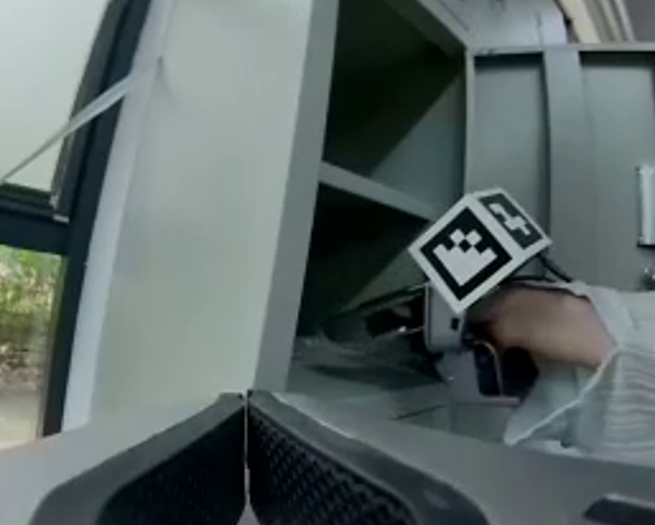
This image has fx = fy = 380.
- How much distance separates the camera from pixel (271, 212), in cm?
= 27.4
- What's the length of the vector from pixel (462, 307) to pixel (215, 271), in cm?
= 19.8
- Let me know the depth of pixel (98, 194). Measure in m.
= 0.725
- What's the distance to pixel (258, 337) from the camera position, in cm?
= 26.5
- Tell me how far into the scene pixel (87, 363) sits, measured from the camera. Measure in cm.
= 66.8
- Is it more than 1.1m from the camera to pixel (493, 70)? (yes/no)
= No
